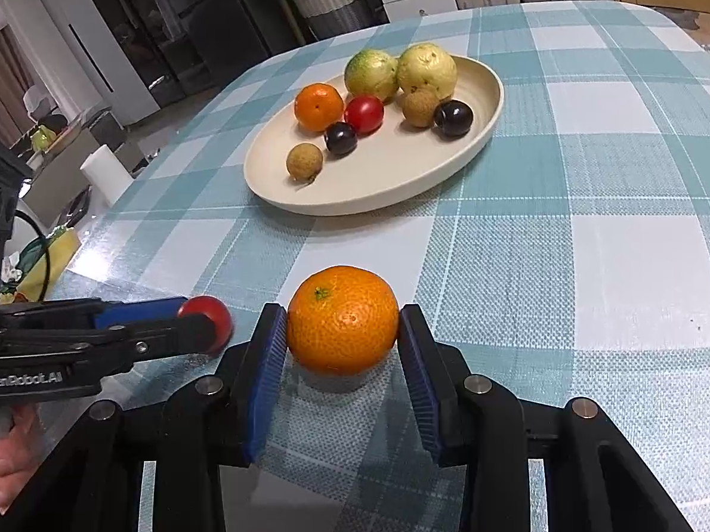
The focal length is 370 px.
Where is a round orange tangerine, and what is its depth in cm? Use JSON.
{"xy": [343, 320], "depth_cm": 11.3}
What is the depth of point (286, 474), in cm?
12.6
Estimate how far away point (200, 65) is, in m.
2.571
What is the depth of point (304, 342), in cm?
11.5
